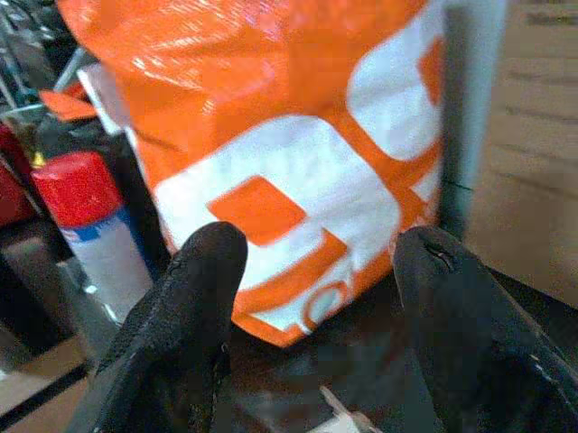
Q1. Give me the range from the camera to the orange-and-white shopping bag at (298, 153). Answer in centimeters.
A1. Along the camera's viewing axis, the orange-and-white shopping bag at (298, 153) is 30.3 centimeters out.

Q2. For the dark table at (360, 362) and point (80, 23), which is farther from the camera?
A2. Of the dark table at (360, 362) and point (80, 23), the camera is farther from the dark table at (360, 362).

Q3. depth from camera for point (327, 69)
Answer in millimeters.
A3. Point (327, 69) lies at roughly 279 millimeters from the camera.

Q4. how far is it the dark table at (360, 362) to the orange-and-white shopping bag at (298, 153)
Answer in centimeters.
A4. The 3D distance between the dark table at (360, 362) and the orange-and-white shopping bag at (298, 153) comes to 22.4 centimeters.

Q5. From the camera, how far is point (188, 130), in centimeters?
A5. Along the camera's viewing axis, point (188, 130) is 27.8 centimeters out.

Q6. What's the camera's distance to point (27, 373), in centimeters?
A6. From the viewpoint of this photo, point (27, 373) is 83.4 centimeters away.

